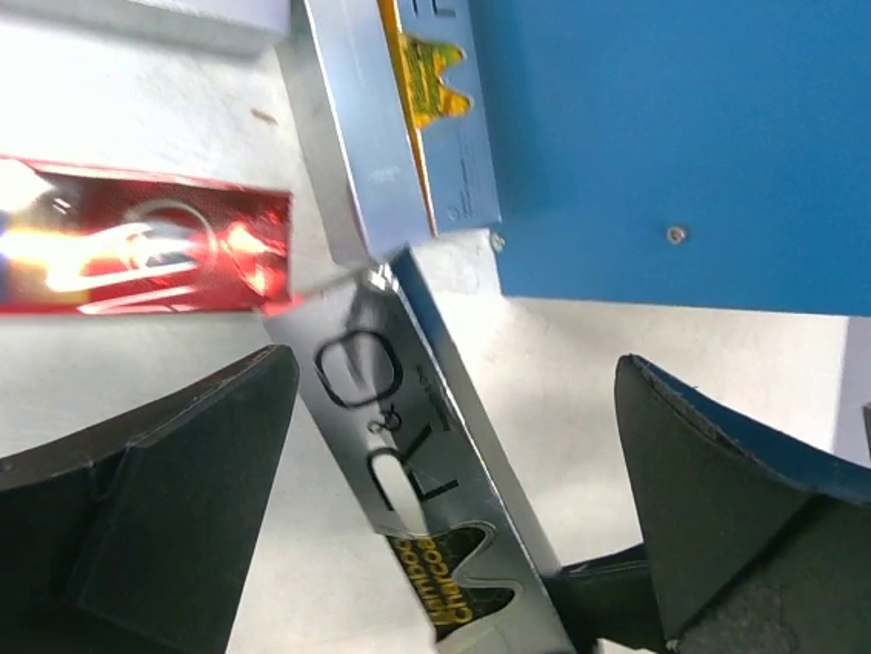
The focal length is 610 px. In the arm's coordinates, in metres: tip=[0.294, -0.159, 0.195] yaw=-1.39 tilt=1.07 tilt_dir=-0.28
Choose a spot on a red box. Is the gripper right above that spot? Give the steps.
Red box: at (82, 239)
Spot straight below the gripper: (370, 353)
Error right in the picture ≈ -0.066 m
Error up in the picture ≈ 0.038 m
Picture right, in the arm's axes = (cos(yaw), sin(yaw)) = (cos(-1.39), sin(-1.39)) = (0.180, -0.984)
Picture up, in the arm's axes = (-sin(yaw), cos(yaw)) = (0.984, 0.180)
Move = error right * picture right + error up * picture up = -0.066 * (0.180, -0.984) + 0.038 * (0.984, 0.180) = (0.026, 0.072) m
Goal = tip + move = (0.294, -0.159) + (0.026, 0.072) = (0.320, -0.087) m
Length of the move = sqrt(0.026^2 + 0.072^2) = 0.077 m
Lined up (within 0.02 m)? 0.077 >= 0.02, so no
